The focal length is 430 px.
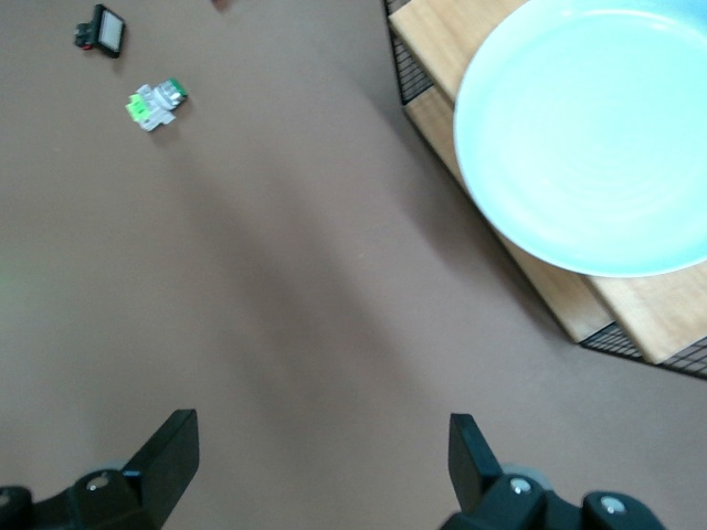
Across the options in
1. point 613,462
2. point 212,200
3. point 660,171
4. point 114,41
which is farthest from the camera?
point 114,41

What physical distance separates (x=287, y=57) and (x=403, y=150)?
182 mm

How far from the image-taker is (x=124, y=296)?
0.509 m

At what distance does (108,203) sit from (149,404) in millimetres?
250

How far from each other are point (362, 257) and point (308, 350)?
0.115 meters

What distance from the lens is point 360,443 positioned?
437mm

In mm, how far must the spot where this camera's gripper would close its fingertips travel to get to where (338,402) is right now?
294

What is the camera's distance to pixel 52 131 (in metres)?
0.555

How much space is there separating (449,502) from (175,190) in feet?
1.493

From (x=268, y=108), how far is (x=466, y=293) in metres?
0.307

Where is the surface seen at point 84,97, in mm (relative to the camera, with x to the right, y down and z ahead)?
(-353, -220, 550)

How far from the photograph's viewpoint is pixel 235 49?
513 mm

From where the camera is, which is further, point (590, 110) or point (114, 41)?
point (114, 41)

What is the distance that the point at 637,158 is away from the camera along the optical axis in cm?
25.9

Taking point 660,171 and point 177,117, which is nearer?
point 660,171

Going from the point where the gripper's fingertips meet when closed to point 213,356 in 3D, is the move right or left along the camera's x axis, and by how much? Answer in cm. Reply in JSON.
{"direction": "left", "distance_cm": 14.9}

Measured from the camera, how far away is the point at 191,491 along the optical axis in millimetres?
468

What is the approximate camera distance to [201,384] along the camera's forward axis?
1.568 ft

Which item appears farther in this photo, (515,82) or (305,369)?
(305,369)

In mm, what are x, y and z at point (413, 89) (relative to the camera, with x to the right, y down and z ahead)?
(61, -189, 455)

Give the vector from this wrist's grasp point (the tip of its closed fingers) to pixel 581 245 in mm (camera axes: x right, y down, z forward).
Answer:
(146, -72, 91)

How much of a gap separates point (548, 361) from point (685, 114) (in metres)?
0.240

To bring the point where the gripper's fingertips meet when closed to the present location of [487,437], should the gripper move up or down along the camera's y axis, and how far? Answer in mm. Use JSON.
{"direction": "down", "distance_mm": 107}

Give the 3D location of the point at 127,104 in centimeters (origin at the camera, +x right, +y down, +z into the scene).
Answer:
(-28.7, -20.4, 53.2)

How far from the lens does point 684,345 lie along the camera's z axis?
0.813ft

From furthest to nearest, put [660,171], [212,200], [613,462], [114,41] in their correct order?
[114,41] → [212,200] → [613,462] → [660,171]

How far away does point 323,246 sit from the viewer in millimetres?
466
